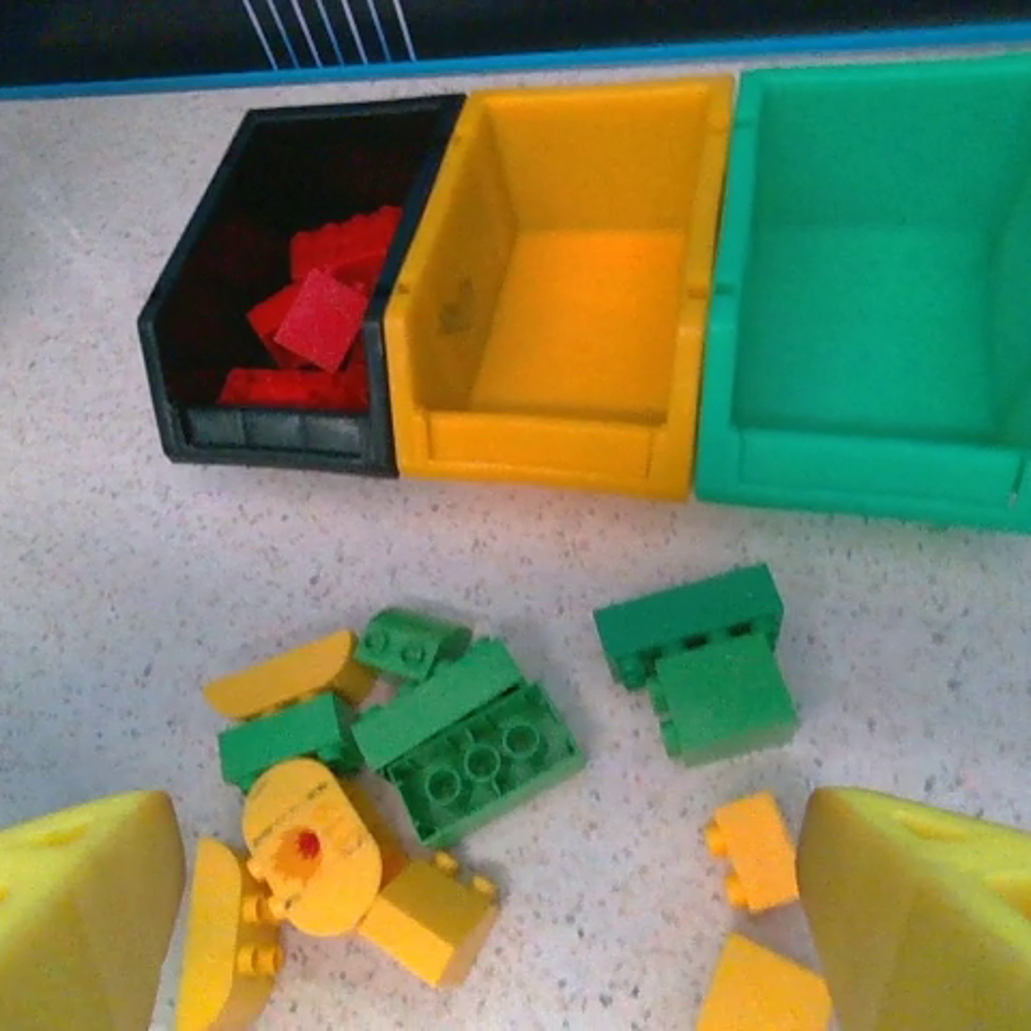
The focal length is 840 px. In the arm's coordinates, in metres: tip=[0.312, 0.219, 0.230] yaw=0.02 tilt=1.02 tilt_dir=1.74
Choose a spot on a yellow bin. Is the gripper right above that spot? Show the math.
Yellow bin: pixel (538, 447)
Spot straight below the gripper: (646, 963)
Error right in the image ≈ -0.019 m
Error up in the image ≈ 0.178 m
Image right, in the arm's axes = (cos(yaw), sin(yaw)) = (cos(0.02), sin(0.02)) = (1.000, 0.020)
Image up, in the arm's axes = (-sin(yaw), cos(yaw)) = (-0.020, 1.000)
Move = error right × image right + error up × image up = -0.019 × (1.000, 0.020) + 0.178 × (-0.020, 1.000) = (-0.023, 0.178) m
New position = tip + move = (0.312, 0.219) + (-0.023, 0.178) = (0.289, 0.397) m
Length of the move = √((-0.023)² + 0.178²) = 0.179 m
Lined up (within 0.02 m)? 0.179 ≥ 0.02, so no
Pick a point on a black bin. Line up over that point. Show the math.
Black bin: pixel (276, 437)
Spot straight below the gripper: (646, 963)
Error right in the image ≈ -0.137 m
Error up in the image ≈ 0.210 m
Image right, in the arm's axes = (cos(yaw), sin(yaw)) = (cos(0.02), sin(0.02)) = (1.000, 0.020)
Image up, in the arm's axes = (-sin(yaw), cos(yaw)) = (-0.020, 1.000)
Move = error right × image right + error up × image up = -0.137 × (1.000, 0.020) + 0.210 × (-0.020, 1.000) = (-0.141, 0.207) m
New position = tip + move = (0.312, 0.219) + (-0.141, 0.207) = (0.171, 0.426) m
Length of the move = √((-0.141)² + 0.207²) = 0.250 m
Lined up before the move (within 0.02 m)? 0.250 ≥ 0.02, so no
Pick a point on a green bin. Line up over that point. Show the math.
Green bin: pixel (870, 462)
Spot straight below the gripper: (646, 963)
Error right in the image ≈ 0.097 m
Error up in the image ≈ 0.150 m
Image right, in the arm's axes = (cos(yaw), sin(yaw)) = (cos(0.02), sin(0.02)) = (1.000, 0.020)
Image up, in the arm's axes = (-sin(yaw), cos(yaw)) = (-0.020, 1.000)
Move = error right × image right + error up × image up = 0.097 × (1.000, 0.020) + 0.150 × (-0.020, 1.000) = (0.094, 0.152) m
New position = tip + move = (0.312, 0.219) + (0.094, 0.152) = (0.406, 0.371) m
Length of the move = √(0.094² + 0.152²) = 0.179 m
Lined up before the move (within 0.02 m)? 0.179 ≥ 0.02, so no
